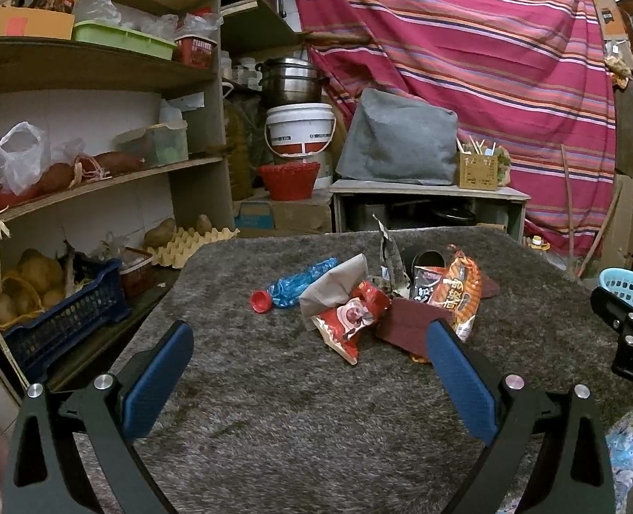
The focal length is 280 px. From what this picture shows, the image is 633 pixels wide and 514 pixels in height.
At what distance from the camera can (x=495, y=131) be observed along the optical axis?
1.067 meters

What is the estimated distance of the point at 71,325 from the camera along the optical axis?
36.4 centimetres

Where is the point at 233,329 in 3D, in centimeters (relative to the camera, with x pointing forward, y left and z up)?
(34.8, 10.7, -9.5)

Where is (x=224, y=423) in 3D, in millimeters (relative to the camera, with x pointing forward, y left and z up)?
(211, 80, -150)

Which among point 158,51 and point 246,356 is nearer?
point 246,356

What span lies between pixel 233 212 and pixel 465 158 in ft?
2.799

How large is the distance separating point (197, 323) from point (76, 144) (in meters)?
0.532

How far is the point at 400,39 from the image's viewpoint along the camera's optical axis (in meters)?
0.989

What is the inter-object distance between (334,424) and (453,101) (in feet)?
4.465

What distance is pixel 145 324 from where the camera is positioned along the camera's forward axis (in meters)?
0.349

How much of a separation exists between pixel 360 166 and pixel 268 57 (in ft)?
2.517

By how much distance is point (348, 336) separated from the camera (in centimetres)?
28.3

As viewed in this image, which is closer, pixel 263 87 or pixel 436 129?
pixel 436 129

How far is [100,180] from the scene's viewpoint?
1.400 feet

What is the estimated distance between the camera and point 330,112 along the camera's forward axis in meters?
1.105

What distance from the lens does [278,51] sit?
114.9cm

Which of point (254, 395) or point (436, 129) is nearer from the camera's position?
point (254, 395)

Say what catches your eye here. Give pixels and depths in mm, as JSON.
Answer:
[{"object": "red snack wrapper", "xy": [347, 318], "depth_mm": 296}, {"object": "orange chip bag", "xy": [457, 293], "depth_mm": 303}, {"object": "crushed blue bottle", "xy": [297, 279], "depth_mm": 396}]
